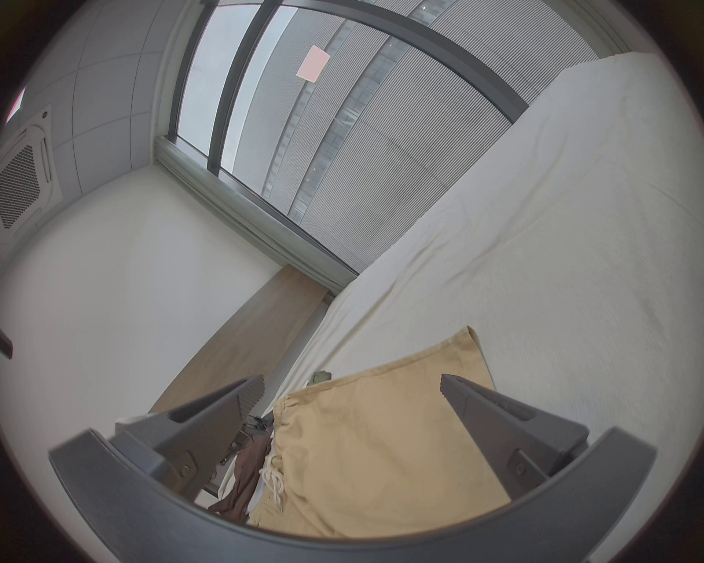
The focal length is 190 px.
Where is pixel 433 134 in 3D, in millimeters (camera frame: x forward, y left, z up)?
(770, -420, 751)

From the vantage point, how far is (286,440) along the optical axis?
12.08 inches

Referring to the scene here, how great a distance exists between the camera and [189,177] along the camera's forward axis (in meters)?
1.179

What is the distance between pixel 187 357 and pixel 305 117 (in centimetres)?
155.5

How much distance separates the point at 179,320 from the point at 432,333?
1.304 meters

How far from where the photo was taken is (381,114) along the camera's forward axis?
0.796 meters

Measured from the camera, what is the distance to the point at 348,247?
4.464ft

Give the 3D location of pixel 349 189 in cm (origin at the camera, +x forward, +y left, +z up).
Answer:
(111.8, 1.1, 57.8)

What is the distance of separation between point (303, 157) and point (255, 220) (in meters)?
0.552

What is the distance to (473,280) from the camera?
0.841ft

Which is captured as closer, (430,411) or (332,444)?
(430,411)

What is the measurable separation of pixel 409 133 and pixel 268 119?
936 mm

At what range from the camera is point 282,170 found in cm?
118.9

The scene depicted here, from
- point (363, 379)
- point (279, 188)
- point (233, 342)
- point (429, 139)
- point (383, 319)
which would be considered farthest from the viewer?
point (279, 188)

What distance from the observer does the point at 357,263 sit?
139.5 cm

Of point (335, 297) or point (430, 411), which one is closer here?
point (430, 411)

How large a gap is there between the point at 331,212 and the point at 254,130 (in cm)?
86.2

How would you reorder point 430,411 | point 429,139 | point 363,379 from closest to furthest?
point 430,411
point 363,379
point 429,139

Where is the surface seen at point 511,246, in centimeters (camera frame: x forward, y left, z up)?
(21.7, -22.6, 5.1)

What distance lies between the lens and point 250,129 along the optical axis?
105.5 cm

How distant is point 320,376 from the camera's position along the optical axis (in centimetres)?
47.0

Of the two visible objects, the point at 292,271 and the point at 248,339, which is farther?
the point at 292,271

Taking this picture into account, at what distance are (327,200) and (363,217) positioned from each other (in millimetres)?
270
